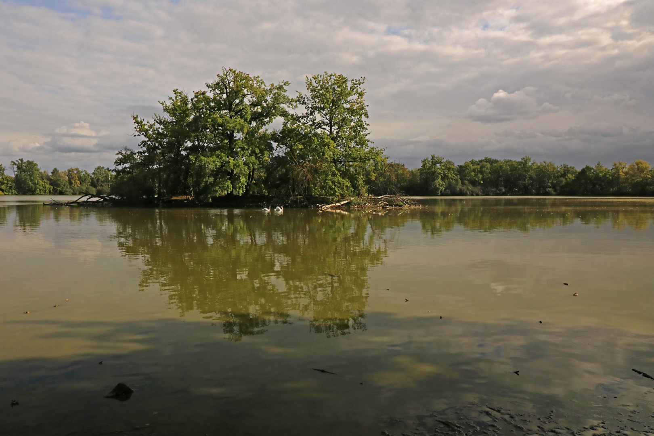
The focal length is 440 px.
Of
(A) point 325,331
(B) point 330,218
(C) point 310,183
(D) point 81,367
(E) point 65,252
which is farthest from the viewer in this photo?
(C) point 310,183

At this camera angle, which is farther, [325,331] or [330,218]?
[330,218]

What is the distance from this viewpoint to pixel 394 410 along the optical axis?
11.4ft

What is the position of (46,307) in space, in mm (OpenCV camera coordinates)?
(-4275, 1357, 6637)

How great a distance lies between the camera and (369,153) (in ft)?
135

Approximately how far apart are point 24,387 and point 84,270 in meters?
6.24

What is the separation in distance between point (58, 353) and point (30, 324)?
142cm

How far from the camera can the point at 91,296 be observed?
7.28 meters

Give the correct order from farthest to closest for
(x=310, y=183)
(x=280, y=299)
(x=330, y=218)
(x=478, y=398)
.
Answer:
(x=310, y=183) → (x=330, y=218) → (x=280, y=299) → (x=478, y=398)

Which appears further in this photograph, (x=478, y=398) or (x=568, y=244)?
(x=568, y=244)

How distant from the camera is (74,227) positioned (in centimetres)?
2011

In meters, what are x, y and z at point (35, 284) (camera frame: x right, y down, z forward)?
(-5.48, 1.25, 8.20)

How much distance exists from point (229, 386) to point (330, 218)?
23684mm

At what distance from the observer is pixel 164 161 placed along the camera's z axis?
43906 millimetres

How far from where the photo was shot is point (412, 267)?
31.7 ft

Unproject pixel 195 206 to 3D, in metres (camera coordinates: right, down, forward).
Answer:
(-13.12, -1.15, 43.47)

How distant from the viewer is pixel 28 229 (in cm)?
1903

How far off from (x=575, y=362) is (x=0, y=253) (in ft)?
45.5

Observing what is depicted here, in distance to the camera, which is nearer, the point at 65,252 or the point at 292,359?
the point at 292,359

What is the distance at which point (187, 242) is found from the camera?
14.6 metres

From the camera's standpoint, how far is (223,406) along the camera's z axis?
357 cm

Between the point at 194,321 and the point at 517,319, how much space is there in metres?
4.32

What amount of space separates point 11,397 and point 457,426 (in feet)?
12.2
